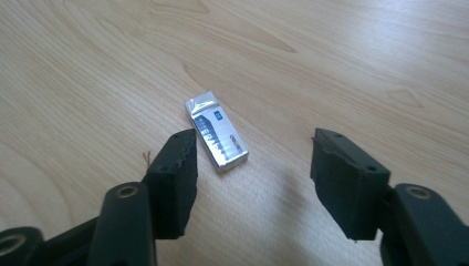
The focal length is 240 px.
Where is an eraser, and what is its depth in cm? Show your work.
Pixel: (216, 132)
Edges: (202, 138), (230, 122)
Apparent size = √((230 − 202)² + (138 − 122)²) = 32 px
Physical size ≈ 1.7 cm
Depth = focal length × physical size / apparent size = 240 × 1.7 / 32 = 12.8 cm
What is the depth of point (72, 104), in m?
0.145
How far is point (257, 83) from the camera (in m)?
0.153
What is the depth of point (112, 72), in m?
0.155
